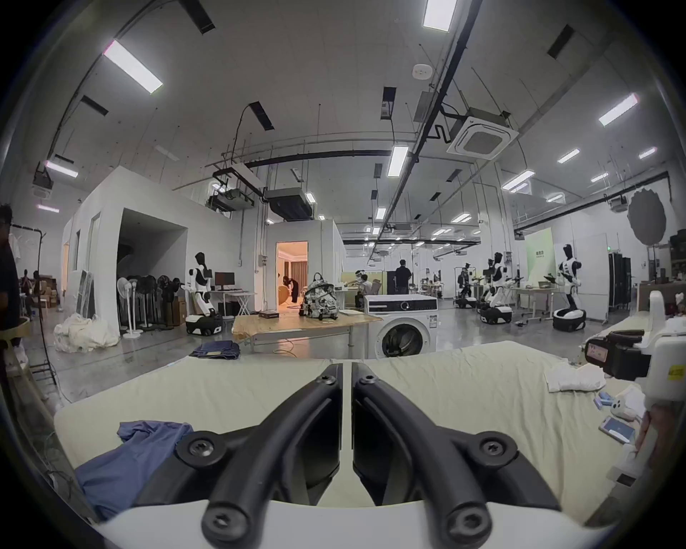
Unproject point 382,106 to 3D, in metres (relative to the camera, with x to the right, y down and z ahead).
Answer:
(0.999, -4.280, 3.954)

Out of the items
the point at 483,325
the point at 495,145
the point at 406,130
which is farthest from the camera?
the point at 406,130

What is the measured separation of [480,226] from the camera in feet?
20.18

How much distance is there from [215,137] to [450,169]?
8.32 m

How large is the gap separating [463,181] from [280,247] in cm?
783.6

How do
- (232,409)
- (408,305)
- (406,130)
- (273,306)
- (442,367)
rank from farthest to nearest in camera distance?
(273,306) → (406,130) → (408,305) → (442,367) → (232,409)

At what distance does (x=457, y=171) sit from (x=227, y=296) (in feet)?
30.07

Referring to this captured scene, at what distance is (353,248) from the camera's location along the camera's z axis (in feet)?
27.26

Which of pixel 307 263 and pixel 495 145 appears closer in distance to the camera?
pixel 495 145

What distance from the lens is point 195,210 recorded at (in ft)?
14.18

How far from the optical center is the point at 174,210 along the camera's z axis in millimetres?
3578

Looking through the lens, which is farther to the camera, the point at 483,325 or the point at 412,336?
the point at 483,325

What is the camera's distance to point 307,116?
14.158ft

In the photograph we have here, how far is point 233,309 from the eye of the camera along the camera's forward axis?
5056 millimetres

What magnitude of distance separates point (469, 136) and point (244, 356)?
4.03 metres

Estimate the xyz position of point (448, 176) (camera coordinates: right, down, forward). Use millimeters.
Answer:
(4326, -4070, 7009)

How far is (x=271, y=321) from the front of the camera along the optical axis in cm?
133.4

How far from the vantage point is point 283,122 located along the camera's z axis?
446.8 centimetres

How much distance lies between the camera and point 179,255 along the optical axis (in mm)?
4040

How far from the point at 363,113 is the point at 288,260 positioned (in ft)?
17.16

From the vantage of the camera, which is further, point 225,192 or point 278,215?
point 278,215

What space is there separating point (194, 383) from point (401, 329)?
150.5cm

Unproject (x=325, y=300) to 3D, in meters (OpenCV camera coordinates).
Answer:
(-0.129, 0.181, 1.463)
